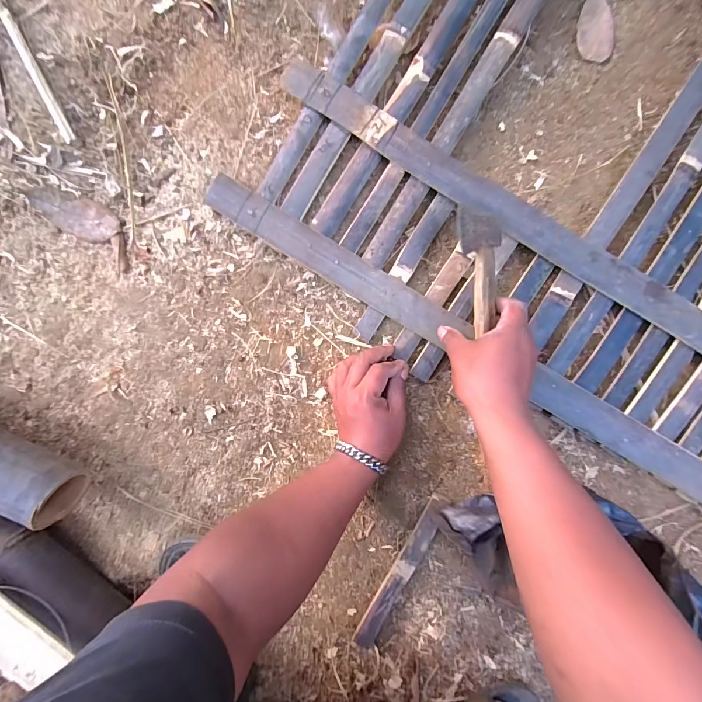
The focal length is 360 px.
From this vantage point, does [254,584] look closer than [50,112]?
Yes

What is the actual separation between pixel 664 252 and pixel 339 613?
1.964 feet

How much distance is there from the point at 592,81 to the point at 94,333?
72.1cm

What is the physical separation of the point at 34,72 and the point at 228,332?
41.8 cm

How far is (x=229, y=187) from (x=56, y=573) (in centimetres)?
51.0

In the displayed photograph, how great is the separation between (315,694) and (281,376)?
0.399 metres

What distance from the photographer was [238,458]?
0.465 m

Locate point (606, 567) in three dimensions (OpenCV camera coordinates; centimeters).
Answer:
(17.0, 14.4, 23.9)

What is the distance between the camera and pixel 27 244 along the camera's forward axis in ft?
1.523

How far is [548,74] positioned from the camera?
465mm

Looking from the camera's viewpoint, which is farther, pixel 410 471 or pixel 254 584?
pixel 410 471

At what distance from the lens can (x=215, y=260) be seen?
46.5 centimetres

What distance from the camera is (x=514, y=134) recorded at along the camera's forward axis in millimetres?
461

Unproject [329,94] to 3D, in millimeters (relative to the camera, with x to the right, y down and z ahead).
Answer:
(-27, -312, 436)

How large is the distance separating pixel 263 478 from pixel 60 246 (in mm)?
400

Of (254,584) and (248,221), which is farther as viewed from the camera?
(248,221)

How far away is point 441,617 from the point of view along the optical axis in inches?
18.02

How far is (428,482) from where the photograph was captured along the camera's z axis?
463 mm

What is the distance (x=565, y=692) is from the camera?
23.1 centimetres

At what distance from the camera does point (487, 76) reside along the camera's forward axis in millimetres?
437

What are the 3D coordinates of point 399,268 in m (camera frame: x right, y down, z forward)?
(0.059, -0.102, 0.441)
